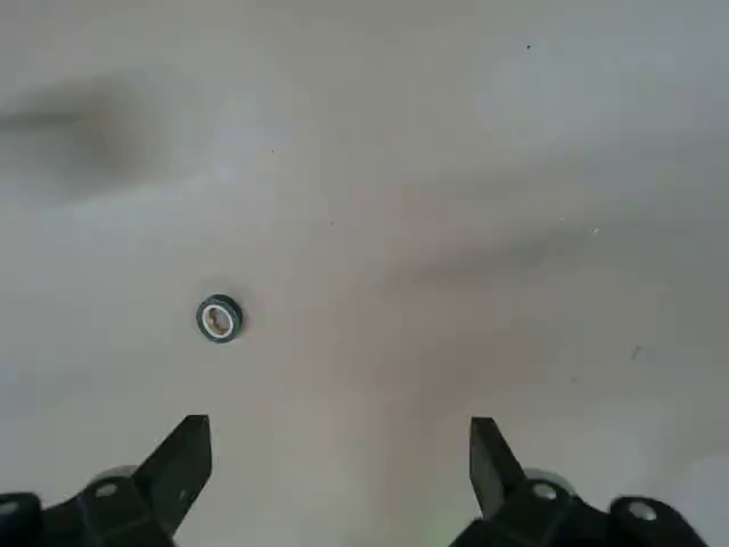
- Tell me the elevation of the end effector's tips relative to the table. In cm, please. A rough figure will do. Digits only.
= 37
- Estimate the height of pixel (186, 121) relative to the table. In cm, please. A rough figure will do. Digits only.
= 0
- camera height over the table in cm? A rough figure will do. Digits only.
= 51
